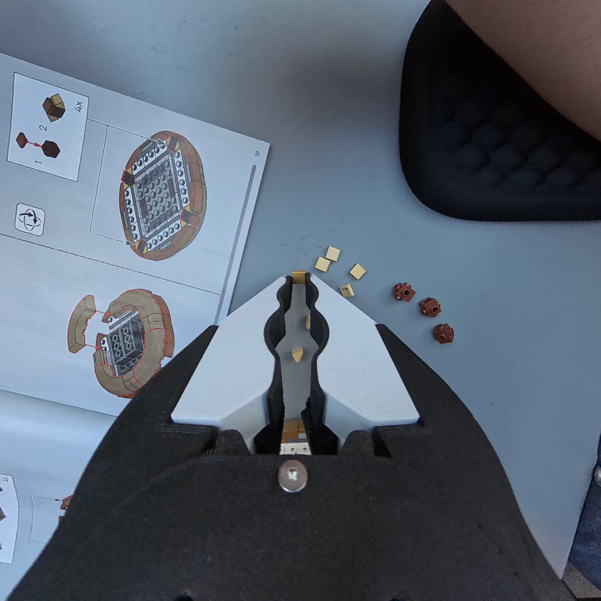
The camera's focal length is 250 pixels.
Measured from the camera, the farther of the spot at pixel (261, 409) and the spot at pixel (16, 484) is the spot at pixel (16, 484).
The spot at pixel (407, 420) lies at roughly 6 cm from the camera.
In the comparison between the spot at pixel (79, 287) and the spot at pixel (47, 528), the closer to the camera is the spot at pixel (79, 287).
